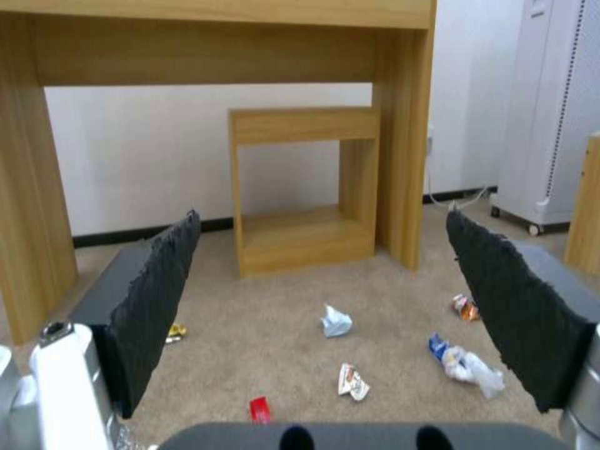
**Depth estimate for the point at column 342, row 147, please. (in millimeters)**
About 1490 millimeters from the camera.

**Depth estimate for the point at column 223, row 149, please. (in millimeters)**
About 1528 millimeters from the camera.

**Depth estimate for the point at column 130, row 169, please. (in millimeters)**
About 1431 millimeters from the camera.

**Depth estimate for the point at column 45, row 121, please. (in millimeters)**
About 1045 millimeters from the camera.

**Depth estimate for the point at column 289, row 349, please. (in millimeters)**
About 831 millimeters from the camera.

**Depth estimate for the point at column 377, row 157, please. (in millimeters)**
About 1211 millimeters from the camera.

